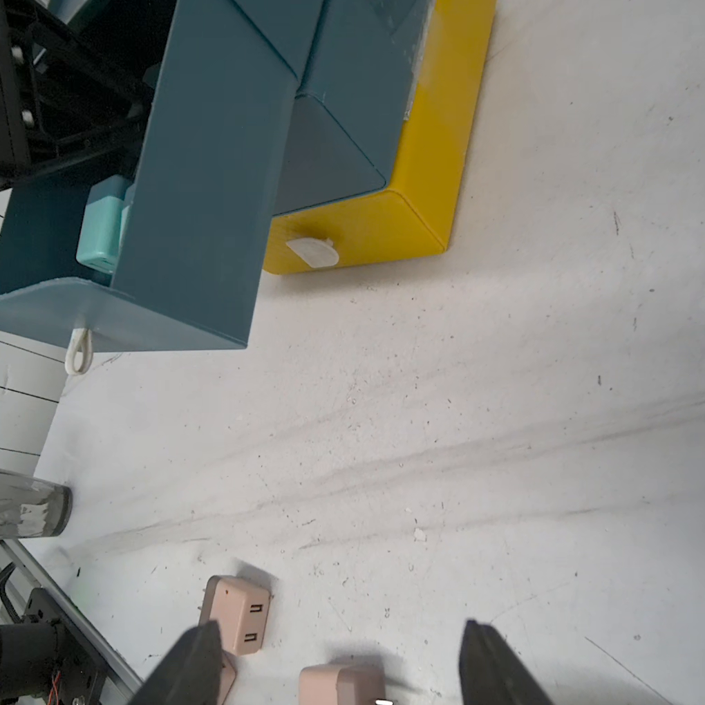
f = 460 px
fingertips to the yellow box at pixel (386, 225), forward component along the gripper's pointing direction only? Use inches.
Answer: 10.0
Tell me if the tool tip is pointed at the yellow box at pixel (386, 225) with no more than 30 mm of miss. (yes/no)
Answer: no
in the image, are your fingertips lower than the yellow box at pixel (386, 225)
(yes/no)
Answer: yes
